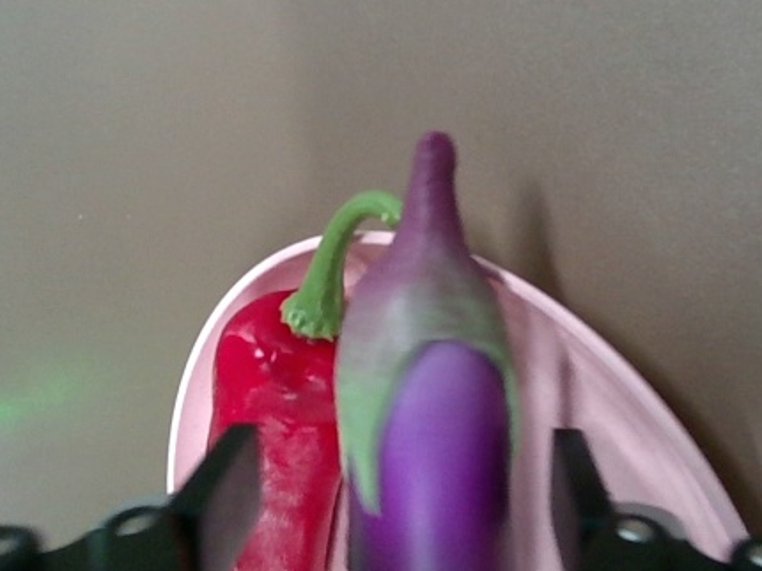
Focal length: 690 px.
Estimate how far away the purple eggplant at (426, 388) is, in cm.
13.3
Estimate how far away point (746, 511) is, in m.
0.15
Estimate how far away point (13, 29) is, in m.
0.34
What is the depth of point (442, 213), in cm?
13.2
